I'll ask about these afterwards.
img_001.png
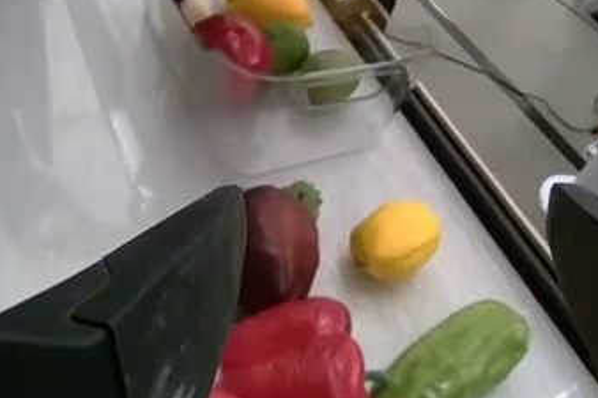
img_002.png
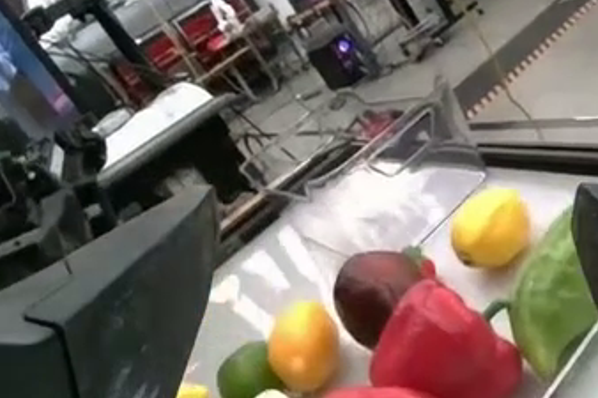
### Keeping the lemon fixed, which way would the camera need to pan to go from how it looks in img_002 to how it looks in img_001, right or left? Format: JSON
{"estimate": "right"}

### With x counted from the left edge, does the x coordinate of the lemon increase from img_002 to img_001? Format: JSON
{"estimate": "no"}

